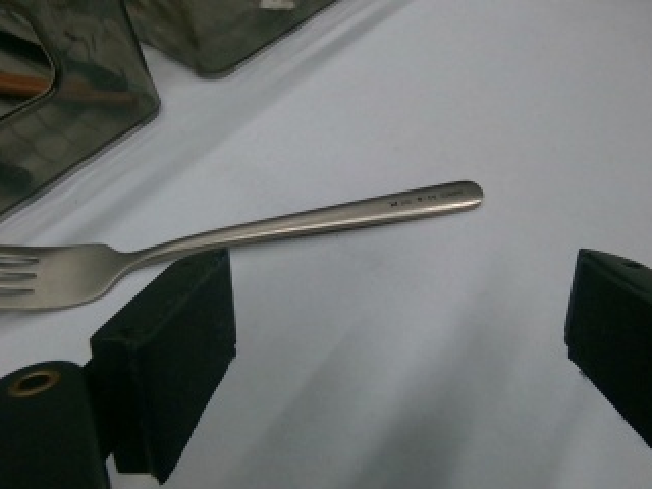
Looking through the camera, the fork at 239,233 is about 15.9 centimetres away.
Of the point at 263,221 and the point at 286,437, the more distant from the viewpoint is the point at 263,221.
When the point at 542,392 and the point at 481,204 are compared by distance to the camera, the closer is the point at 542,392.
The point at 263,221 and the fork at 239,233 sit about 1.0 centimetres from each other.
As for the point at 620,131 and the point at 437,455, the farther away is the point at 620,131.
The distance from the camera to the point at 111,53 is 16.6 centimetres.
